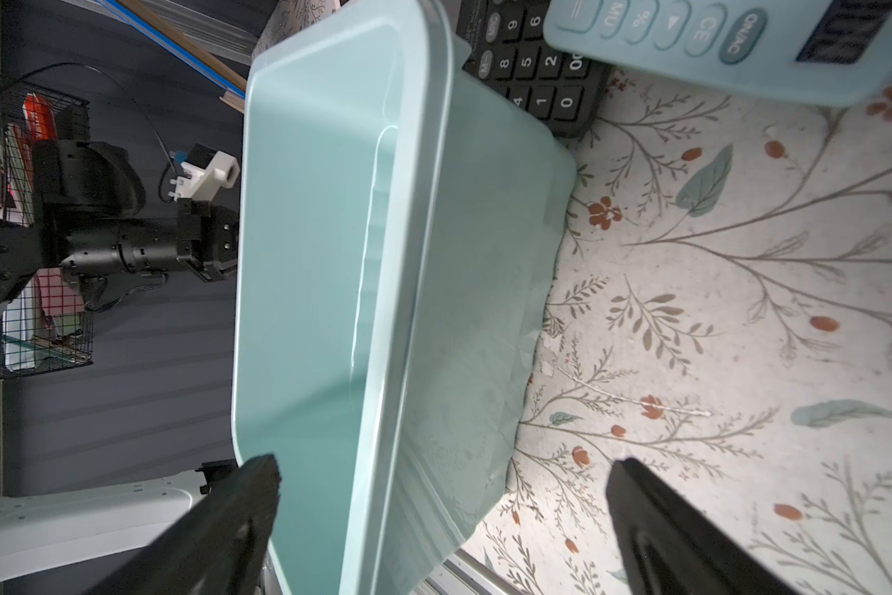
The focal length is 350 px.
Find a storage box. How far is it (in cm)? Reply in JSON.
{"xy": [426, 186], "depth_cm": 11.3}
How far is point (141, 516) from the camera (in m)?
0.39
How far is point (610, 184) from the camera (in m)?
0.21
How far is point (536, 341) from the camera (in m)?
0.25
